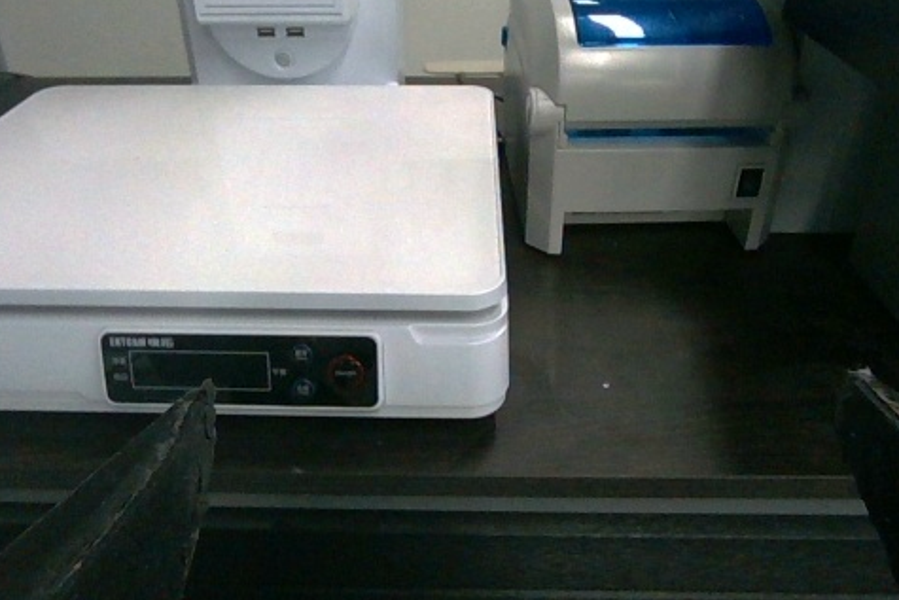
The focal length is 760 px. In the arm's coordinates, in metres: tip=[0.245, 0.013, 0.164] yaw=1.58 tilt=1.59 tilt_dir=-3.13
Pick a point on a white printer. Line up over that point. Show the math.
White printer: pixel (650, 74)
Going straight down, the gripper lands: below the picture
Gap right in the picture ≈ 0.113 m
Gap up in the picture ≈ 0.393 m
Picture right, in the arm's axes = (cos(yaw), sin(yaw)) = (cos(1.58), sin(1.58)) = (-0.009, 1.000)
Picture up, in the arm's axes = (-sin(yaw), cos(yaw)) = (-1.000, -0.009)
Move = gap right * picture right + gap up * picture up = 0.113 * (-0.009, 1.000) + 0.393 * (-1.000, -0.009) = (-0.394, 0.109) m
Goal = tip + move = (0.245, 0.013) + (-0.394, 0.109) = (-0.149, 0.122) m
Distance to move = sqrt((-0.394)^2 + 0.109^2) = 0.409 m
Lined up to begin with (within 0.02 m)? 0.409 >= 0.02, so no
